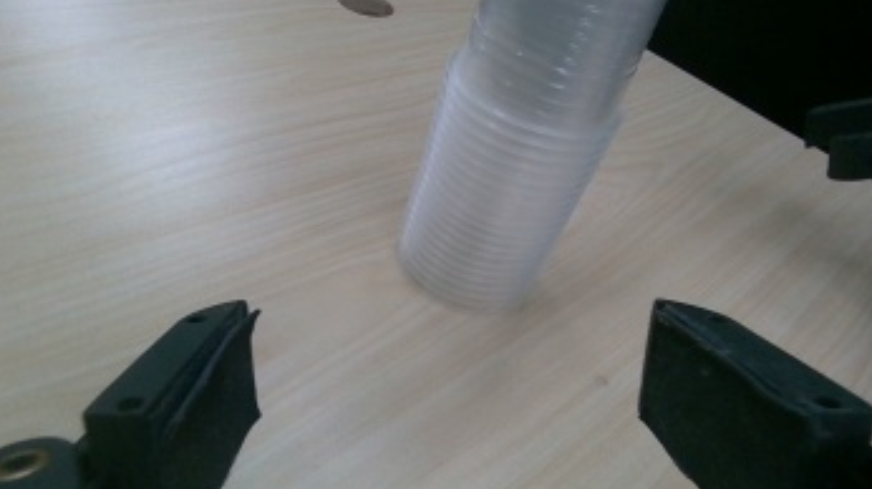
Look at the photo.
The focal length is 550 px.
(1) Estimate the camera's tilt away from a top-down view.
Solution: ~50 deg
